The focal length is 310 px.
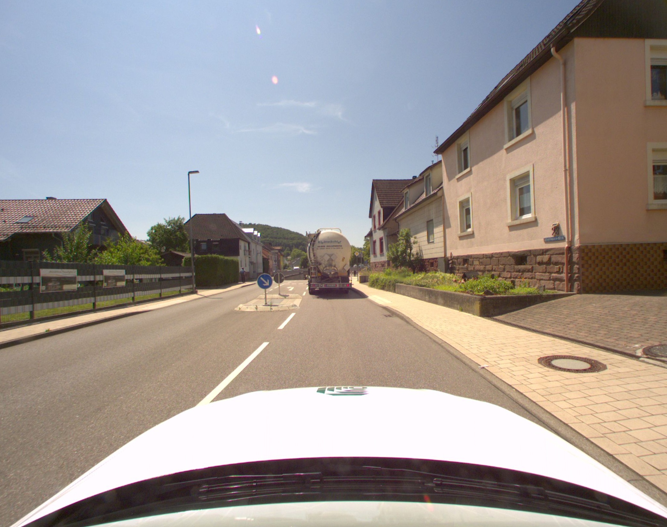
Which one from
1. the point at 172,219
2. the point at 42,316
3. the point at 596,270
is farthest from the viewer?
the point at 172,219

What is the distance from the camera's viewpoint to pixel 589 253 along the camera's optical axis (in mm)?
8404

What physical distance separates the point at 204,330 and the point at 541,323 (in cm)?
800

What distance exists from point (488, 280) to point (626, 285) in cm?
347

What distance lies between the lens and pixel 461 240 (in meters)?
15.2

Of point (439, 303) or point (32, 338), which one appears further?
point (439, 303)

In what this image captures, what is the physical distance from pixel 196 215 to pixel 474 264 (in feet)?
163

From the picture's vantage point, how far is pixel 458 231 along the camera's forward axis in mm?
15437

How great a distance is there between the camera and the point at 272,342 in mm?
6493

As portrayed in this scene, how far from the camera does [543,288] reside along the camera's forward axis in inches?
382

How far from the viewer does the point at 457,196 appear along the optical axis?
1538cm

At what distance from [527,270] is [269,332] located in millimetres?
8802

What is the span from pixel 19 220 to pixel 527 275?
3946 cm

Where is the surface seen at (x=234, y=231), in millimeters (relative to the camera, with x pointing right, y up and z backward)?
(-16139, 5070, -50593)

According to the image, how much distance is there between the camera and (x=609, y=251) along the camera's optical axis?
8.42m

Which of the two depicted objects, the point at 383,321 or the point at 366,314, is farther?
the point at 366,314

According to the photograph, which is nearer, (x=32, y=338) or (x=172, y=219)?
(x=32, y=338)

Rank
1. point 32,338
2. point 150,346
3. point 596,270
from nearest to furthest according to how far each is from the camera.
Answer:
1. point 150,346
2. point 32,338
3. point 596,270

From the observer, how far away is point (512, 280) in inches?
443

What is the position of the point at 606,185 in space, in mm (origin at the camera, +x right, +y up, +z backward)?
(7607, 2141, -8529)

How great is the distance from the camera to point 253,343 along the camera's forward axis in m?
6.40

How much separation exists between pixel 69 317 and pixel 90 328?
2.45 m

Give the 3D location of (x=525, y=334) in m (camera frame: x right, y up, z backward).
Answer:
(3.77, -1.38, -5.97)
